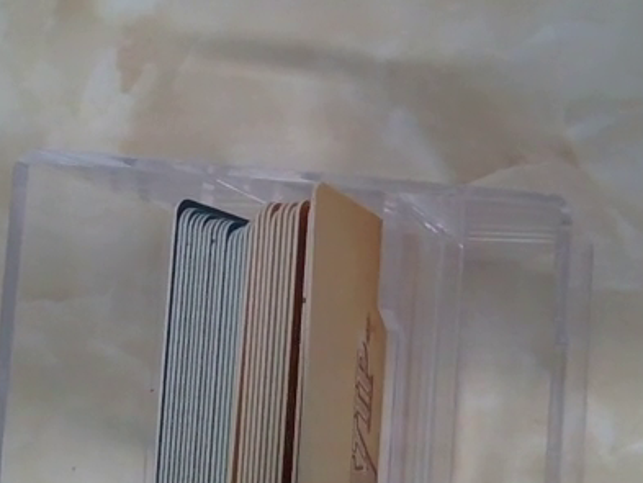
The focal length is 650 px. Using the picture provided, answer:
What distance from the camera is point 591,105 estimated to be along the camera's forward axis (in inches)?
6.75

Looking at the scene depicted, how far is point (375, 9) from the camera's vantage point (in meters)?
0.181

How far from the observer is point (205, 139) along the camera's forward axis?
17.9 centimetres

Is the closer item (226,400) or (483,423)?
(226,400)

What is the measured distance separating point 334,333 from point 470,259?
0.227ft

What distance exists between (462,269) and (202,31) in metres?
0.097

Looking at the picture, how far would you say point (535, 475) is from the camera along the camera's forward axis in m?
0.158

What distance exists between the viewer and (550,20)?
0.176 m

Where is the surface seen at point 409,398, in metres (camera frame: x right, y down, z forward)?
(0.023, 0.040, 0.163)

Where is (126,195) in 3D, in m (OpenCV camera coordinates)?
(-0.054, -0.012, 0.179)

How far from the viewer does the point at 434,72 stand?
6.95 inches

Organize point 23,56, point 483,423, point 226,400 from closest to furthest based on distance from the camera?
point 226,400
point 483,423
point 23,56

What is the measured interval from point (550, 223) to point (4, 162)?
0.496ft

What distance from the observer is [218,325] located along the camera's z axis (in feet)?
0.365

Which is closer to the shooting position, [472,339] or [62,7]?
[472,339]

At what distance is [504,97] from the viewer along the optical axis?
174 mm

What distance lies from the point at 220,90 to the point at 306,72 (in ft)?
0.080

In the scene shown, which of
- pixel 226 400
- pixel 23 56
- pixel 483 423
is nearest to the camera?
pixel 226 400

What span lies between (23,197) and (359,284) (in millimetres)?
111

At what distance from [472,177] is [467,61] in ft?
0.102

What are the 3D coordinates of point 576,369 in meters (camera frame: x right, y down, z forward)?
(0.064, 0.032, 0.161)

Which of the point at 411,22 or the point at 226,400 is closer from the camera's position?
the point at 226,400

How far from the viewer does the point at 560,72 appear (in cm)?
17.3
